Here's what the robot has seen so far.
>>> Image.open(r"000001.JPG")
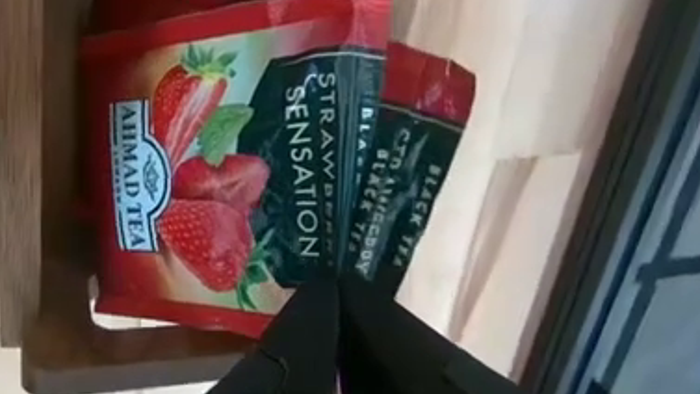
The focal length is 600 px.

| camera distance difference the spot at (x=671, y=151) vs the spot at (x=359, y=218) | 0.126 meters |
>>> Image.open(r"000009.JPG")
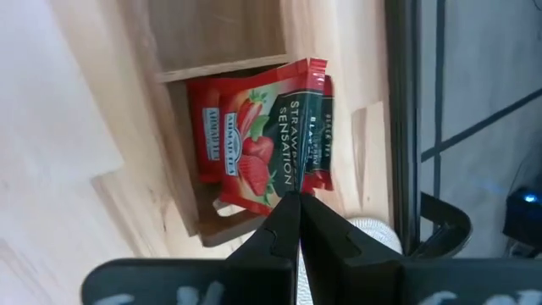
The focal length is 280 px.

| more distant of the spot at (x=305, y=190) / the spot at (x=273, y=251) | the spot at (x=305, y=190) |
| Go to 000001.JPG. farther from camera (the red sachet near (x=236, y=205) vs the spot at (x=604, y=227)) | the spot at (x=604, y=227) |
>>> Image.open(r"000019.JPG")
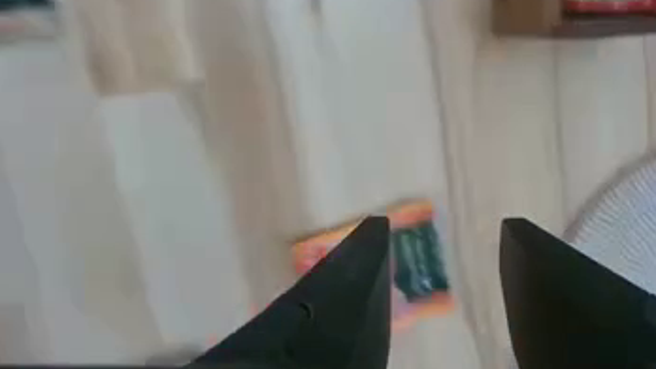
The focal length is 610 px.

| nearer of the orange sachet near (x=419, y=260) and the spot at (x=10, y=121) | the spot at (x=10, y=121) |
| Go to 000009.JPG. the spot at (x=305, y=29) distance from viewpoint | 0.202 meters |
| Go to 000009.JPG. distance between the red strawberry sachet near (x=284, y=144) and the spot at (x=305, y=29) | 0.125 meters |
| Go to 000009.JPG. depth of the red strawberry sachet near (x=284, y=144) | 0.115 meters |
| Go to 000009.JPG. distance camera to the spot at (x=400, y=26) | 0.231 meters |
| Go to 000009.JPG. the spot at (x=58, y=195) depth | 0.155 meters |
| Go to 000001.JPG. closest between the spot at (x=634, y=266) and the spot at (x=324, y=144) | the spot at (x=324, y=144) |
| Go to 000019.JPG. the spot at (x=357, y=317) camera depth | 0.070 meters |
